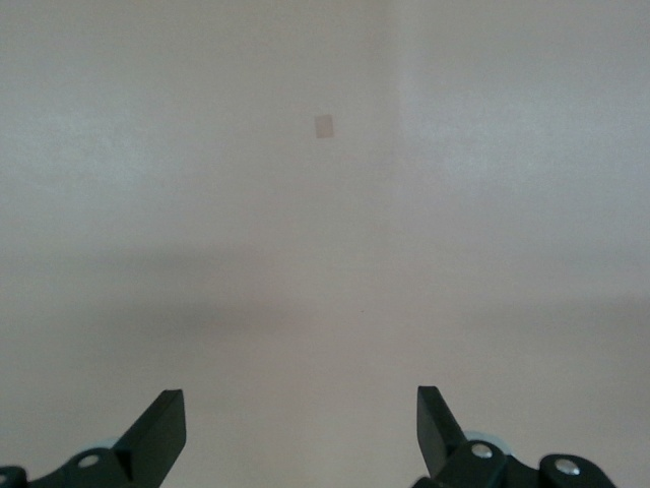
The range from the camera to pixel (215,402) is 58 cm.
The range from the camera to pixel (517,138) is 52 cm.
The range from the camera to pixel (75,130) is 52 cm.
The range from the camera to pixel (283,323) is 56 cm.
